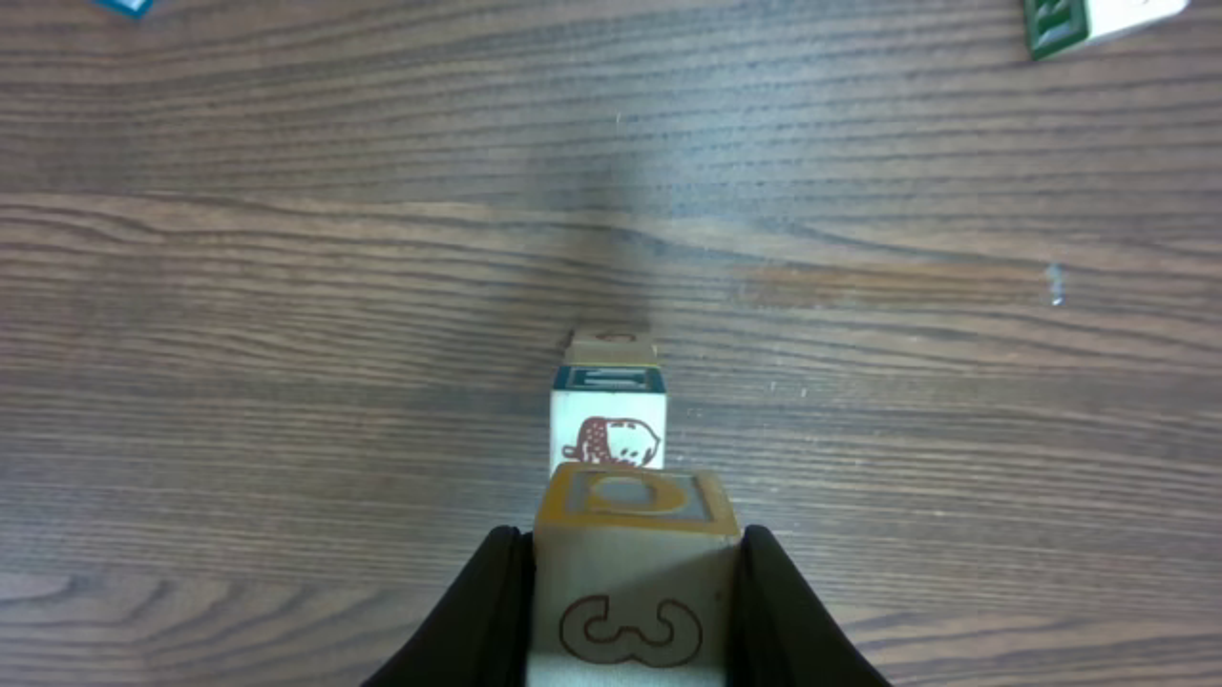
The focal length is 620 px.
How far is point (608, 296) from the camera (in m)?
0.24
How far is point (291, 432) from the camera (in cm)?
25.3
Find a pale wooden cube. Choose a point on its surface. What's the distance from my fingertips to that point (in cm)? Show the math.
Where the fingertips would meet: pixel (607, 564), depth: about 9.5 cm
Pale wooden cube: pixel (638, 533), depth: about 8.3 cm
Forward = object depth - fingertip depth = 8.3 - 9.5 = -1.2 cm
Right of the fingertips: about 0.4 cm
Down from the fingertips: about -0.8 cm
Distance = sqrt(forward^2 + right^2 + down^2) = sqrt((-1.2)^2 + 0.4^2 + (-0.8)^2) = 1.5 cm
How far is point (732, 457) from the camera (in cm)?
25.6
